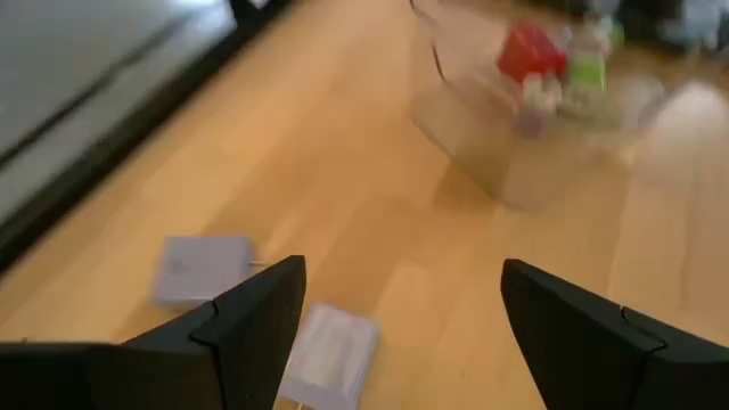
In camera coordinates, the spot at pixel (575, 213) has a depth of 291 mm.
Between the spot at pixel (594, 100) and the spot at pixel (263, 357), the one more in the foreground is the spot at pixel (263, 357).
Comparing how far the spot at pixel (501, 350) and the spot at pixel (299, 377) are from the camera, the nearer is the spot at pixel (299, 377).
